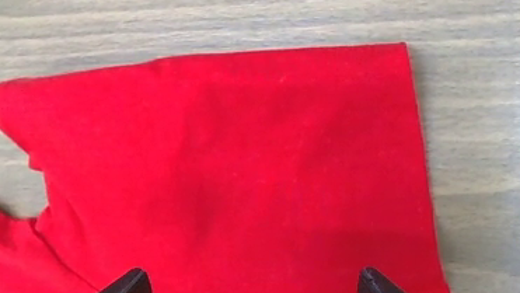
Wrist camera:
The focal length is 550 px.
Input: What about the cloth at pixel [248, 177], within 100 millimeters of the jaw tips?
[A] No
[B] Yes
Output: B
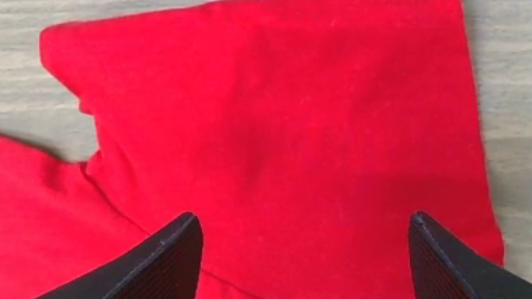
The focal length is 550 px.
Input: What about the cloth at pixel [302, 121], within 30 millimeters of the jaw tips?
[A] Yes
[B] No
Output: B
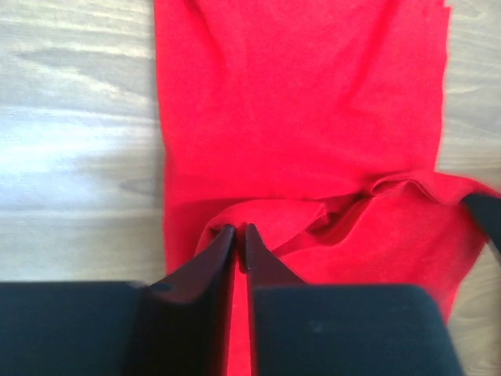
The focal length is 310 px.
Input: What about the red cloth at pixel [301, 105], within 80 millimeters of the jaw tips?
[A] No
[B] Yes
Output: A
